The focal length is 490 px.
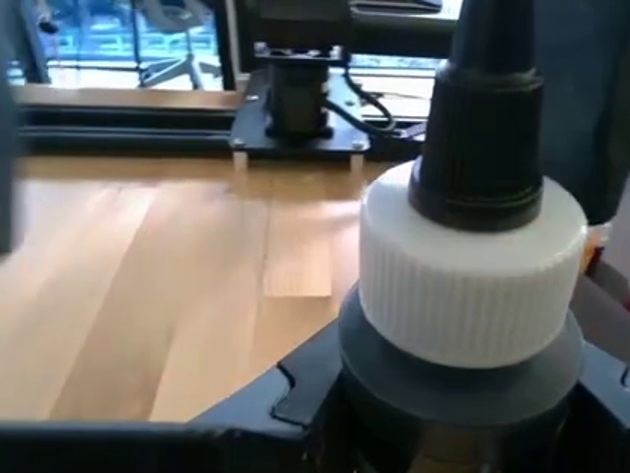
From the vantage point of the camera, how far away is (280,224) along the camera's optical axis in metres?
0.395

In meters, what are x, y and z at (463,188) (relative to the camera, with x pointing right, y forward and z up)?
(0.019, 0.060, 0.006)

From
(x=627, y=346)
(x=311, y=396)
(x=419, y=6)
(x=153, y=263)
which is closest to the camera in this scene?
(x=311, y=396)

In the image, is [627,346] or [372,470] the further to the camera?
[627,346]

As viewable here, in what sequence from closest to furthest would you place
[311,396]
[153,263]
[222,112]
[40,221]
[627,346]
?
1. [311,396]
2. [627,346]
3. [153,263]
4. [40,221]
5. [222,112]

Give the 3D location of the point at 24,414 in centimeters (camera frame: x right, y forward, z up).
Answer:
(-14.1, 25.8, -8.7)

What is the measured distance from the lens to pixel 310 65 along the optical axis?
1.407 feet

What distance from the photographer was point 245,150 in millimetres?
452

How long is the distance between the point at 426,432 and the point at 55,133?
0.498 meters

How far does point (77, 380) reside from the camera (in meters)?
0.274

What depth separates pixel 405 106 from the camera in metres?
0.562

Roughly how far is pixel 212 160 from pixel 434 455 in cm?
43.9

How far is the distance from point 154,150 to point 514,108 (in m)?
0.461

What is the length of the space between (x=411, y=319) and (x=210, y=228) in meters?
0.338

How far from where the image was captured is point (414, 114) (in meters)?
0.535

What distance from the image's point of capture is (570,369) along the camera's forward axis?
0.209 ft

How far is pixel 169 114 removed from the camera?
0.518m

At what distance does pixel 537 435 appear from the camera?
6.4cm

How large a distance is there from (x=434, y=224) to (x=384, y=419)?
2.8cm

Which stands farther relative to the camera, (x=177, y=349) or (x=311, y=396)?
(x=177, y=349)

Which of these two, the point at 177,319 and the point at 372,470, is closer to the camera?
the point at 372,470

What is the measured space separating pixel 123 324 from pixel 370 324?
0.881ft

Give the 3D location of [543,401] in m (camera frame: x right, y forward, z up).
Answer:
(0.031, 0.062, -0.022)
